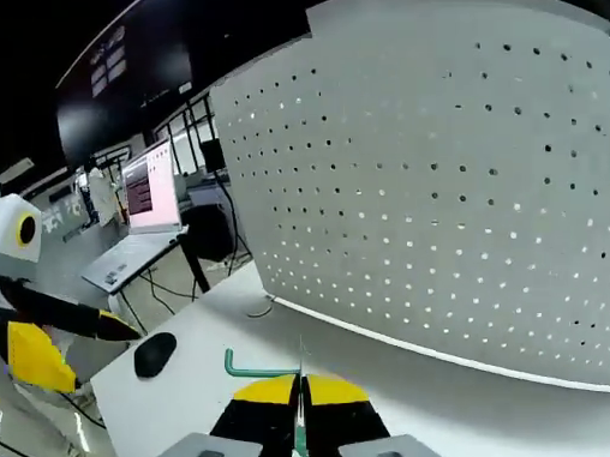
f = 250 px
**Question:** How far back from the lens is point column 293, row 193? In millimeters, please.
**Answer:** ~310 millimetres.

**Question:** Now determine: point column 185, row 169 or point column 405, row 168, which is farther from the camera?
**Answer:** Point column 185, row 169.

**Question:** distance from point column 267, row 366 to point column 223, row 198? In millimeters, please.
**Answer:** ~2335 millimetres.

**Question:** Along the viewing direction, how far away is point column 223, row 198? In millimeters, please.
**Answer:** ~2458 millimetres.

